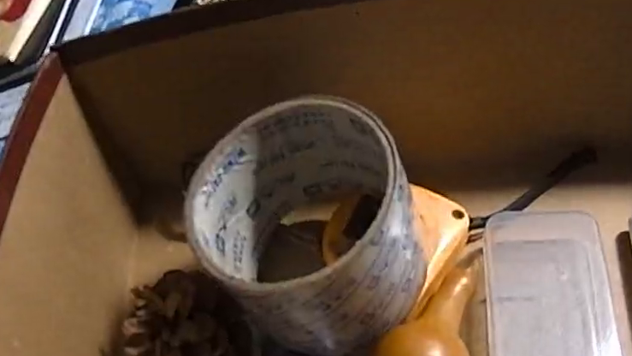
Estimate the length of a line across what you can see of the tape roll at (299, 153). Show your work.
Actual size: about 9.8 cm
Edges: (254, 114), (364, 345)
Size in pixels = sqrt((364 - 254)^2 + (345 - 114)^2) = 256 px
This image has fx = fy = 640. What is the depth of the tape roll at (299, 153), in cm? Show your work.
Depth = focal length * actual size / size in pixels = 640 * 9.8 / 256 = 24.5 cm
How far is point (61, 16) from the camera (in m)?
0.461
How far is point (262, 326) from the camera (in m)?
0.243
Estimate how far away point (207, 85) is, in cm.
26.4
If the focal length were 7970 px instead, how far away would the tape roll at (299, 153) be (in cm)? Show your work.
Depth = focal length * actual size / size in pixels = 7970 * 9.8 / 256 = 305.1 cm
